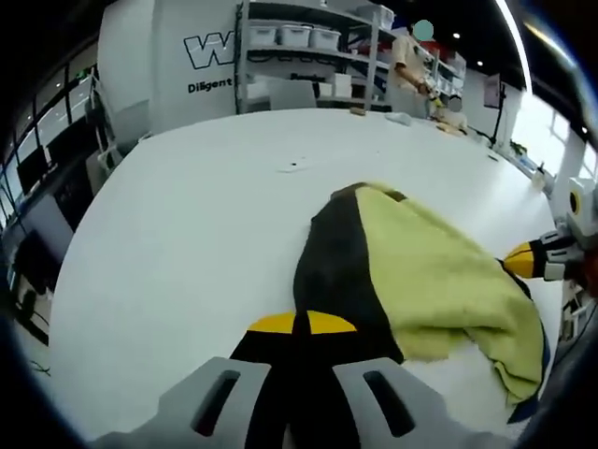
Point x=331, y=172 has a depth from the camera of 33.0 cm.
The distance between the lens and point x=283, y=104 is 150.8 cm.
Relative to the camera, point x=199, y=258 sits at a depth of 18.6 cm.
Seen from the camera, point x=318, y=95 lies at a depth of 174.3 cm.
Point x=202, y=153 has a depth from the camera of 39.6 cm.
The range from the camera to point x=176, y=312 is 13.8 cm.
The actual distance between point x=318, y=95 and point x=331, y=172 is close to 187.9 cm.
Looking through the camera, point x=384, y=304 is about 13.1 cm away.
